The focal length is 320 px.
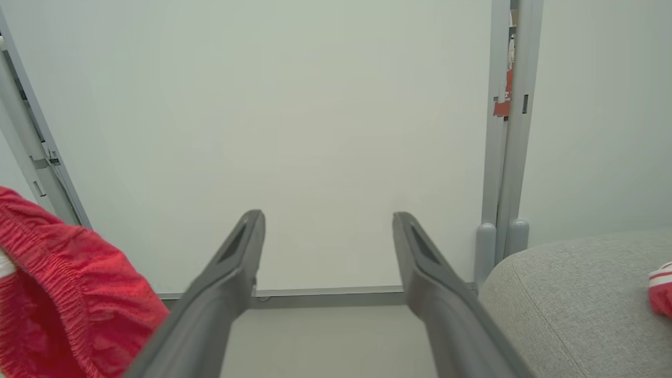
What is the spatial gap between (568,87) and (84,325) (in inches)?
29.13

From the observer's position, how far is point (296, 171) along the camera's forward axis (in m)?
0.681

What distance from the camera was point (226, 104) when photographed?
2.086ft

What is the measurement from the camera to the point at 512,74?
23.32 inches

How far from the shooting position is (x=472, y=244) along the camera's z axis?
2.356 ft

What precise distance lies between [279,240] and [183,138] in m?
0.311

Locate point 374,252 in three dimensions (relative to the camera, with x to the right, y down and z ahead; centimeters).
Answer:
(8.8, 14.7, 74.2)

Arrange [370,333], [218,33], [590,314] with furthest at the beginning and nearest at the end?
[370,333] > [218,33] > [590,314]

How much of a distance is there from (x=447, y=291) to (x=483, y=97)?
611 mm

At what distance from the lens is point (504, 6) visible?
0.554 metres

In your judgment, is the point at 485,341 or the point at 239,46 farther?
the point at 239,46

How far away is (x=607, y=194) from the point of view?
2.157 feet

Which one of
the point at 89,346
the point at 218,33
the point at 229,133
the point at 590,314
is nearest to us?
the point at 89,346

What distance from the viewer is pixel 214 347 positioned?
70mm

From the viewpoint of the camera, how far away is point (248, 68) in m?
0.607

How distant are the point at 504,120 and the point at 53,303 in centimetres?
68.6

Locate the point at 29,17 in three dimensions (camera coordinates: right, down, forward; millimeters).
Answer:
(-610, -343, 581)

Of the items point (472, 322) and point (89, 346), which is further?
point (89, 346)

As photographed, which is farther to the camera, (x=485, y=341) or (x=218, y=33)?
(x=218, y=33)

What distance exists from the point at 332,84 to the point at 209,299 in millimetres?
582

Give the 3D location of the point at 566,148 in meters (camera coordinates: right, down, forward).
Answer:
(0.439, -0.076, 0.630)

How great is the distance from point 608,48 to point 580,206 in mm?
299

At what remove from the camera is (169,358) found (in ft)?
0.198
